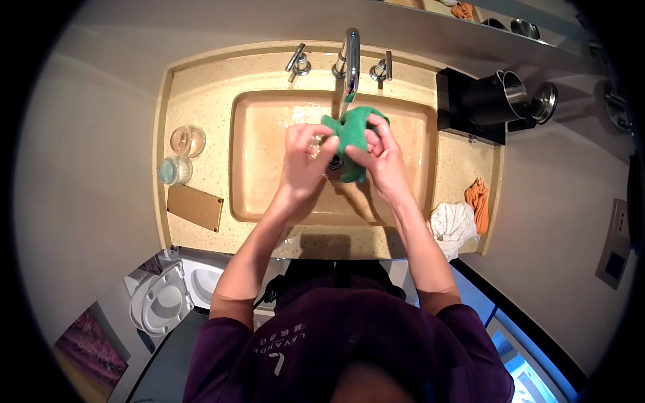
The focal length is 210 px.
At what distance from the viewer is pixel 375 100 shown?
1.899 ft

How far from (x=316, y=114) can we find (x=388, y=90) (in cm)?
22.1

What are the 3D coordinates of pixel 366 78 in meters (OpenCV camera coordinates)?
(0.097, -0.320, 0.461)

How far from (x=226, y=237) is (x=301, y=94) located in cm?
47.0

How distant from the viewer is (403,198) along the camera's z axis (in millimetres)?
330

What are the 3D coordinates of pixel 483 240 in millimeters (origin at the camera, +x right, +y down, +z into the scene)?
(530, 130, 553)

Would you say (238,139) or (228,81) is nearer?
(228,81)

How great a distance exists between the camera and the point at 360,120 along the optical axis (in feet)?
1.064

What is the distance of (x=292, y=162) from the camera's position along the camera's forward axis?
1.005 ft

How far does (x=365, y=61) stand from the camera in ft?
1.473

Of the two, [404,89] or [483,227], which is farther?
[483,227]

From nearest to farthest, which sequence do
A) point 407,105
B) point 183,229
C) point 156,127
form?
point 156,127
point 183,229
point 407,105

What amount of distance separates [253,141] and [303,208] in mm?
259

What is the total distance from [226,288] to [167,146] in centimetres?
46.4

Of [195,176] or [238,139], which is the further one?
[238,139]

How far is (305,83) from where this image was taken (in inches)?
18.01

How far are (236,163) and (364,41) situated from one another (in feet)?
1.603

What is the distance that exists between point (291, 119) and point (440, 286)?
579 millimetres

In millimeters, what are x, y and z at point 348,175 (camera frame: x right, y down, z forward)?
(41, -56, 440)

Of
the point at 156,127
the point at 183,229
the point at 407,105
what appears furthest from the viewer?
the point at 407,105

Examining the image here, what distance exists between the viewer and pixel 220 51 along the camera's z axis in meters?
0.380

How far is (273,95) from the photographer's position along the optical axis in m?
0.543

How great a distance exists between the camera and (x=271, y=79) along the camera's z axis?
447mm
